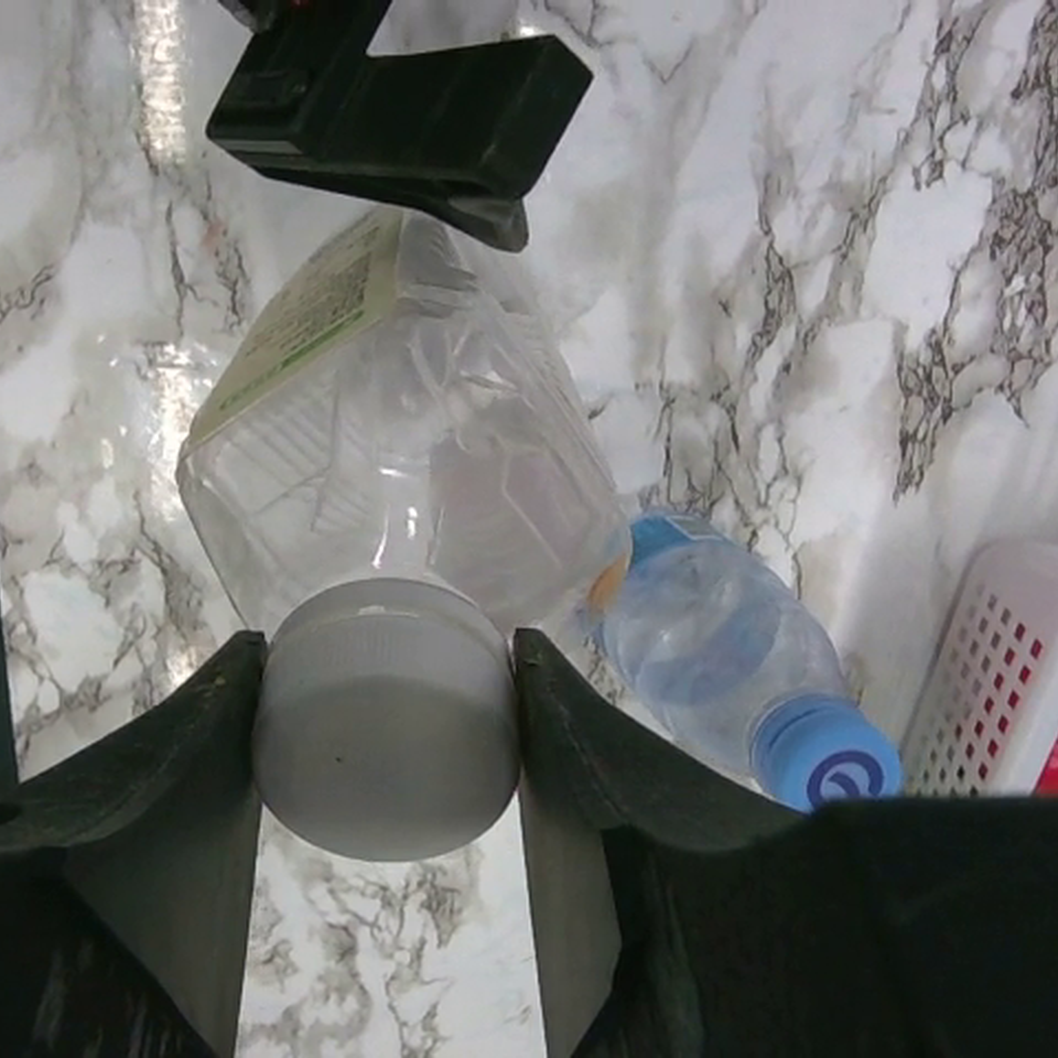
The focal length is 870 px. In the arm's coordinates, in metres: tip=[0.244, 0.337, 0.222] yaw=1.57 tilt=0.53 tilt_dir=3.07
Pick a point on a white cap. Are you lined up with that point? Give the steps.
White cap: pixel (386, 759)
Going straight down, the gripper lands at: (393, 647)
Error right in the image ≈ -0.001 m
Error up in the image ≈ 0.000 m
Image right, in the arm's axes = (cos(yaw), sin(yaw)) = (cos(1.57), sin(1.57)) = (0.001, 1.000)
Image up, in the arm's axes = (-sin(yaw), cos(yaw)) = (-1.000, 0.001)
Move = error right × image right + error up × image up = -0.001 × (0.001, 1.000) + 0.000 × (-1.000, 0.001) = (0.000, -0.001) m
New position = tip + move = (0.244, 0.337) + (0.000, -0.001) = (0.244, 0.336) m
Length of the move = √(0.000² + (-0.001)²) = 0.001 m
Lined up (within 0.02 m)? 0.001 < 0.02, so yes
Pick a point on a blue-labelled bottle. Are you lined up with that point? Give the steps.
Blue-labelled bottle: pixel (715, 644)
Going straight down, the gripper lands at: (393, 647)
Error right in the image ≈ 0.094 m
Error up in the image ≈ -0.050 m
Image right, in the arm's axes = (cos(yaw), sin(yaw)) = (cos(1.57), sin(1.57)) = (0.001, 1.000)
Image up, in the arm's axes = (-sin(yaw), cos(yaw)) = (-1.000, 0.001)
Move = error right × image right + error up × image up = 0.094 × (0.001, 1.000) + (-0.050) × (-1.000, 0.001) = (0.050, 0.094) m
New position = tip + move = (0.244, 0.337) + (0.050, 0.094) = (0.294, 0.431) m
Length of the move = √(0.050² + 0.094²) = 0.106 m
Lined up (within 0.02 m)? 0.106 ≥ 0.02, so no
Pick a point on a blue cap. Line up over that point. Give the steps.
Blue cap: pixel (816, 750)
Going straight down, the gripper lands at: (393, 647)
Error right in the image ≈ 0.102 m
Error up in the image ≈ -0.054 m
Image right, in the arm's axes = (cos(yaw), sin(yaw)) = (cos(1.57), sin(1.57)) = (0.001, 1.000)
Image up, in the arm's axes = (-sin(yaw), cos(yaw)) = (-1.000, 0.001)
Move = error right × image right + error up × image up = 0.102 × (0.001, 1.000) + (-0.054) × (-1.000, 0.001) = (0.054, 0.102) m
New position = tip + move = (0.244, 0.337) + (0.054, 0.102) = (0.298, 0.439) m
Length of the move = √(0.054² + 0.102²) = 0.115 m
Lined up already (within 0.02 m)? 0.115 ≥ 0.02, so no
